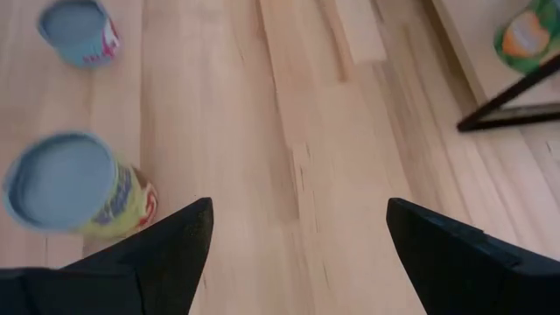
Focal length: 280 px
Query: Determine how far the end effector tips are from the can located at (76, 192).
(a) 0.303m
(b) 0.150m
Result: (b) 0.150m
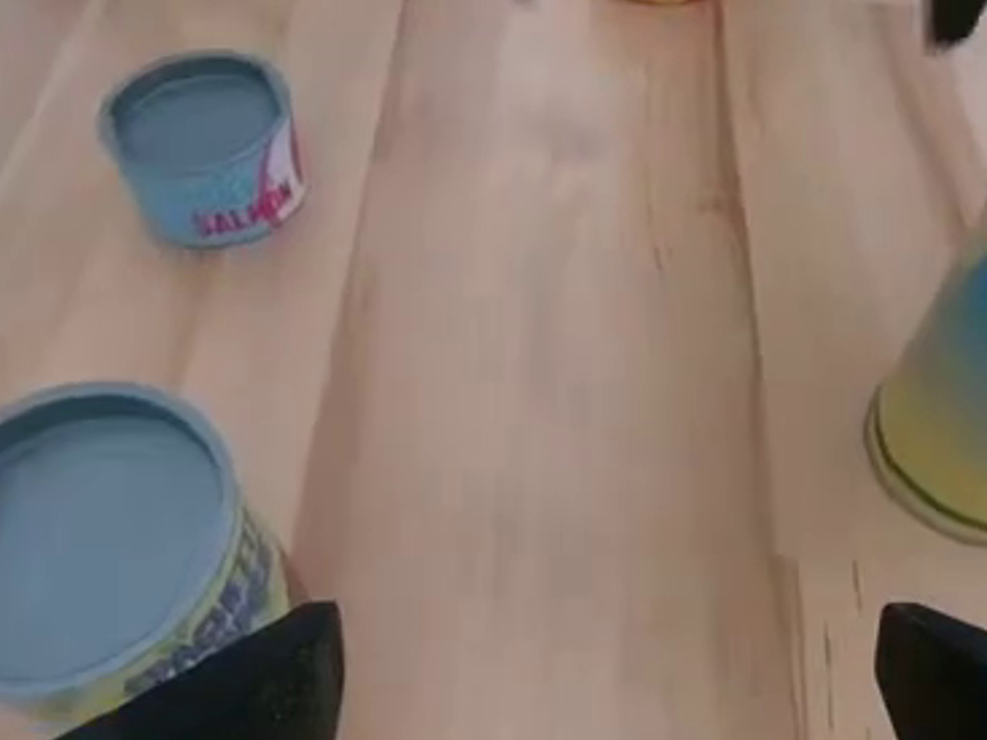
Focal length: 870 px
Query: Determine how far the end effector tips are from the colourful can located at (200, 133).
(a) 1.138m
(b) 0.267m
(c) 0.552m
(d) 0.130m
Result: (b) 0.267m
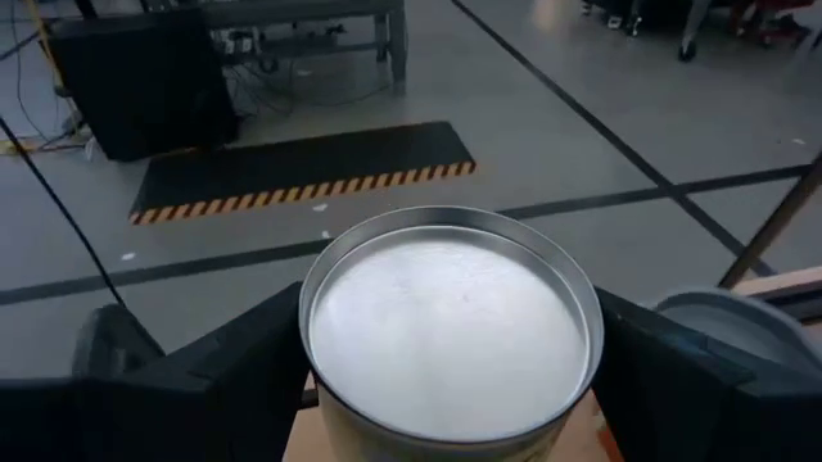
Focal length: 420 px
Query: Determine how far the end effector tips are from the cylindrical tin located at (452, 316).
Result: 0.015m
